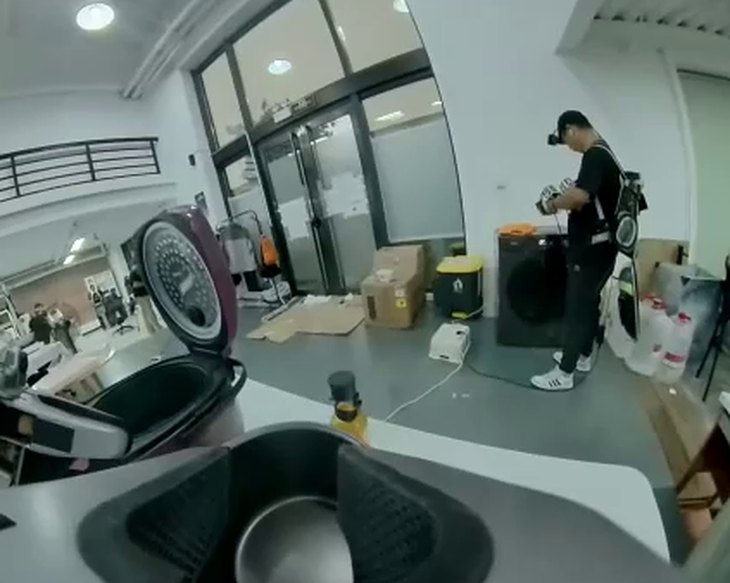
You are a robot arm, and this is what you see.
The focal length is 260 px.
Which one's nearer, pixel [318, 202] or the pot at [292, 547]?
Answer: The pot at [292, 547] is closer.
